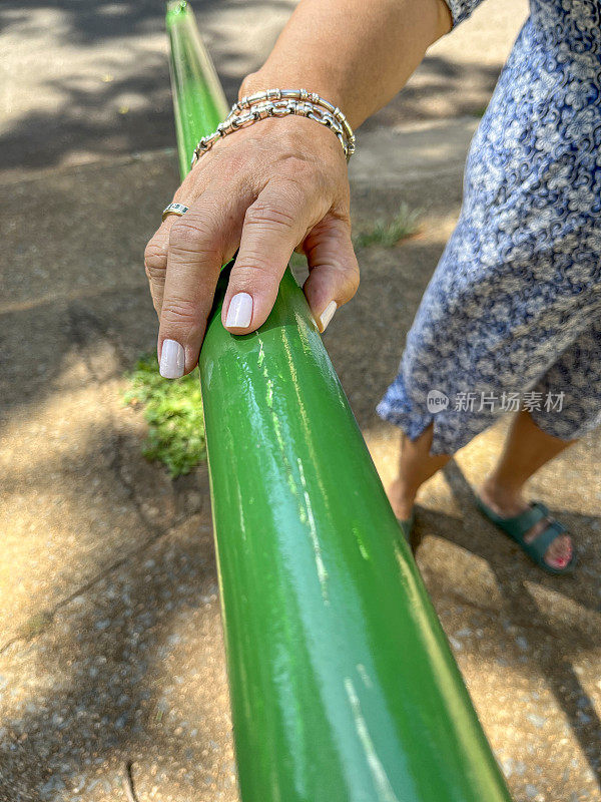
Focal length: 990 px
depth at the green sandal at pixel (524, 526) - 1397 millimetres.
